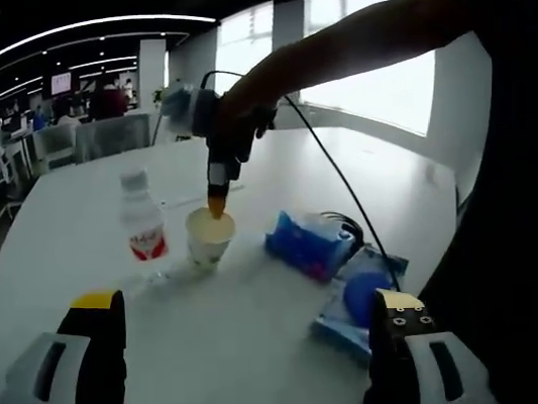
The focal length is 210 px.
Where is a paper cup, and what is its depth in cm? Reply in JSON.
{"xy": [210, 234], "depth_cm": 28.5}
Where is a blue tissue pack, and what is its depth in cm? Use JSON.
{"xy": [315, 255], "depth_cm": 33.2}
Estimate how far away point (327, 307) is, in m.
0.26
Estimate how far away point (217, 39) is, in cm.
382.3
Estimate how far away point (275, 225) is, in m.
0.45
